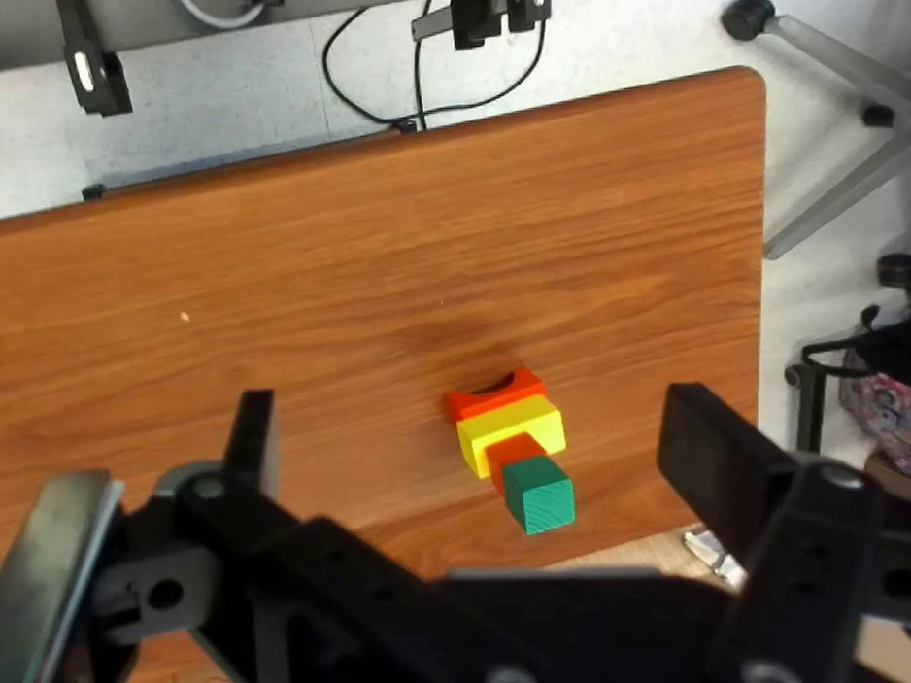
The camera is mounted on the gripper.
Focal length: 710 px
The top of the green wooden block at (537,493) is 11.9 centimeters above the table.
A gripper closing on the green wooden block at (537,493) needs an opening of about 3.9 centimeters.
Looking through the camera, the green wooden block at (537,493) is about 41.3 centimeters away.
